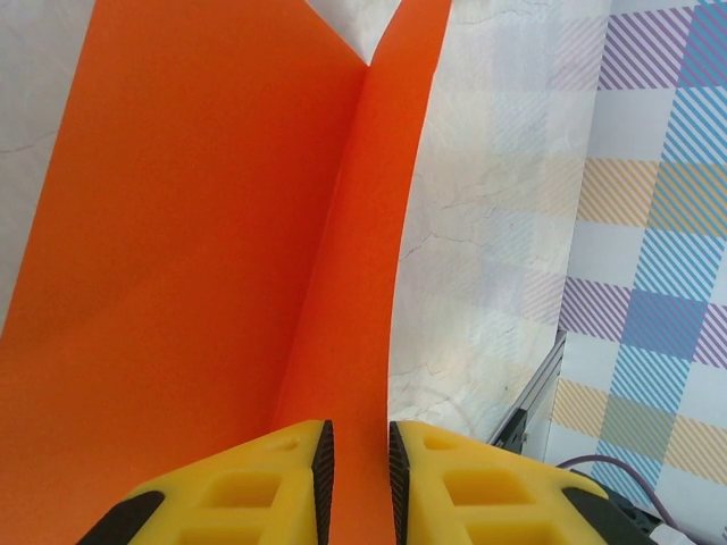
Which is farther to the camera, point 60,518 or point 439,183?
point 439,183

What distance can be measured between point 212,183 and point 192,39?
1.51 inches

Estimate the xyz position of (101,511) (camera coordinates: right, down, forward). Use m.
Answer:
(-0.072, 0.067, 0.125)

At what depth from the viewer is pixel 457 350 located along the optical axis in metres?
0.32

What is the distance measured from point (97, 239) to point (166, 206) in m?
0.02

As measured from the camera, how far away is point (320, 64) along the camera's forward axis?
15.7cm

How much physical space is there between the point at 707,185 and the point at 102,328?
2.178 feet

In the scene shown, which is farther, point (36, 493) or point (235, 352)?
point (235, 352)

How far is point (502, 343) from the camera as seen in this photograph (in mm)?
420

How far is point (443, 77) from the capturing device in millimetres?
229

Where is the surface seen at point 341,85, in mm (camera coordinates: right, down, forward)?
(-6, -71, 168)

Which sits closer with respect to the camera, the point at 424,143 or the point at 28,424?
the point at 28,424

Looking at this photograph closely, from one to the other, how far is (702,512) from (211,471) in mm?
843

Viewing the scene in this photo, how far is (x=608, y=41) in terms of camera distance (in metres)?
0.56

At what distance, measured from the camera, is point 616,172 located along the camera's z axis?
594mm

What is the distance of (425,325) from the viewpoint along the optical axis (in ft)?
0.90

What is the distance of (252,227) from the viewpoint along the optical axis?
0.15 m

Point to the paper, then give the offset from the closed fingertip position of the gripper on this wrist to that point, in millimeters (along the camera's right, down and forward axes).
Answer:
(206, 250), offset (-46, -42, 42)
